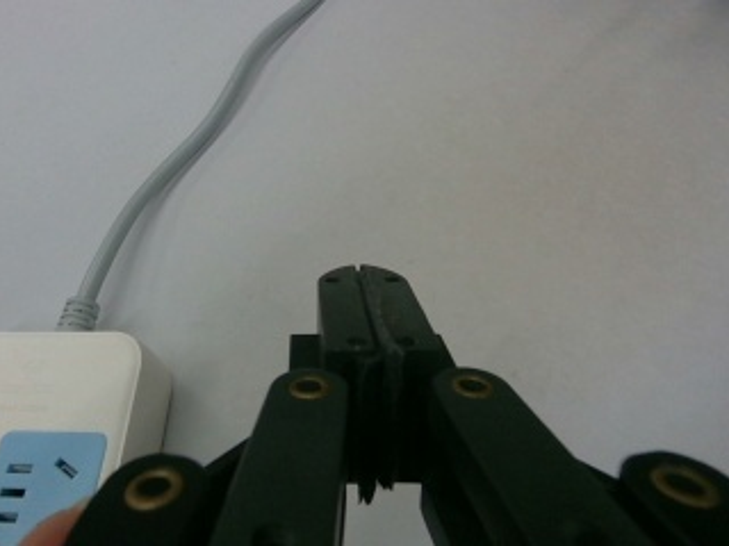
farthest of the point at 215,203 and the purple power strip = no purple power strip in view
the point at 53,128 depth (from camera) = 25 centimetres
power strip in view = yes
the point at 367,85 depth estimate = 26 centimetres
